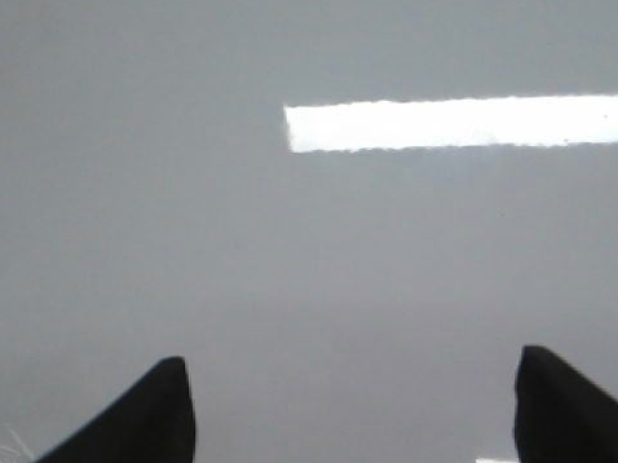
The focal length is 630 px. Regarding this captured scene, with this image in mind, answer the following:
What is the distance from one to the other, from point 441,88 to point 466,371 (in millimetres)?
166

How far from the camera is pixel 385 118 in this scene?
1.239 ft

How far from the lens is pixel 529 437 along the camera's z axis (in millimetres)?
106

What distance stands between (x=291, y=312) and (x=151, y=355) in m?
0.082

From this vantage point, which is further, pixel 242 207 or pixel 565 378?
pixel 242 207

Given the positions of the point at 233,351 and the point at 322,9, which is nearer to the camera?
the point at 233,351

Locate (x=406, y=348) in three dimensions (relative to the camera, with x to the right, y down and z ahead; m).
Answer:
(0.054, 0.065, 0.347)

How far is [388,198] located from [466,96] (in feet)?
0.256

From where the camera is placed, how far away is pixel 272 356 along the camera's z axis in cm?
35.6

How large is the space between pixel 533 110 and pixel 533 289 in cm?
10.6

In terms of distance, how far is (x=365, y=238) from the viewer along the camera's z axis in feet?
1.194

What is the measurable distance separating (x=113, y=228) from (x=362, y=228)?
14.7 centimetres

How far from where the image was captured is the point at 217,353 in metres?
0.360

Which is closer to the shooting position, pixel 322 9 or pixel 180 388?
pixel 180 388

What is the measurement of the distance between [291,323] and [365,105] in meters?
0.137

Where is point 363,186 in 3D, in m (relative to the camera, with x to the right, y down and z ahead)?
(0.032, -0.026, 0.371)

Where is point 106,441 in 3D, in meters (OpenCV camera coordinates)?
(-0.027, 0.028, 0.087)

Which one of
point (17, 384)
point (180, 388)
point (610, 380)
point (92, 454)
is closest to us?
point (92, 454)

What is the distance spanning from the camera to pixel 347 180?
0.373 metres

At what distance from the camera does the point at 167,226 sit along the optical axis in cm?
38.0

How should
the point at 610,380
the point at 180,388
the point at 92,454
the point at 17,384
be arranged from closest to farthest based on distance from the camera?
the point at 92,454 < the point at 180,388 < the point at 610,380 < the point at 17,384

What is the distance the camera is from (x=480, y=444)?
1.091 feet

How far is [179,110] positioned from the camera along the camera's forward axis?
0.395 m
